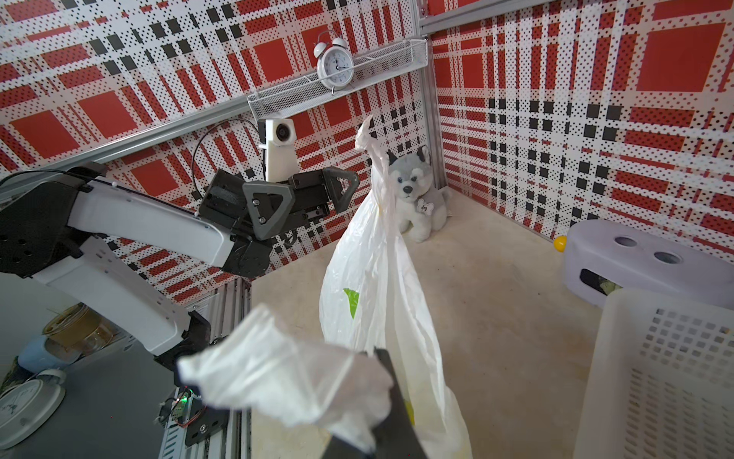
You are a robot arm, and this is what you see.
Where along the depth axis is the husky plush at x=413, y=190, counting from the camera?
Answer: about 633 mm
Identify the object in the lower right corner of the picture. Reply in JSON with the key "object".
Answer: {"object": "white plastic basket"}
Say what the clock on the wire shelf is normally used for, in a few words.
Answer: Telling time and waking people up
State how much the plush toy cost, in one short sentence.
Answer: The photo doesn't show what the plush toy cost.
